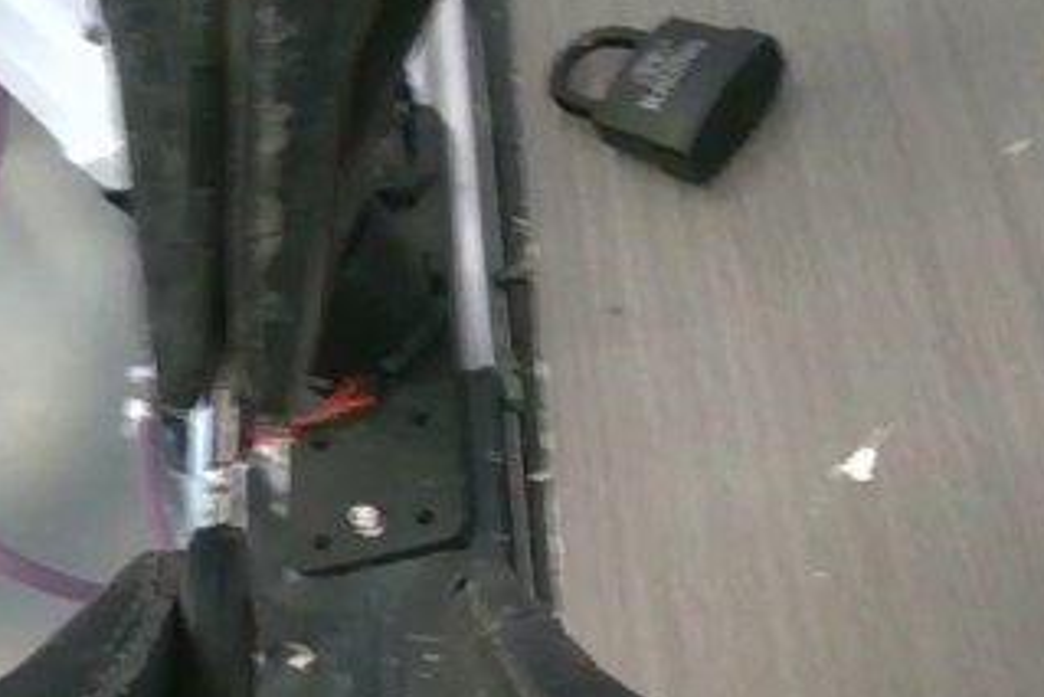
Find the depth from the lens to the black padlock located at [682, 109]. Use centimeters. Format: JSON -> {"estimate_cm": 49.6}
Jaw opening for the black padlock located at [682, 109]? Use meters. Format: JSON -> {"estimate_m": 0.053}
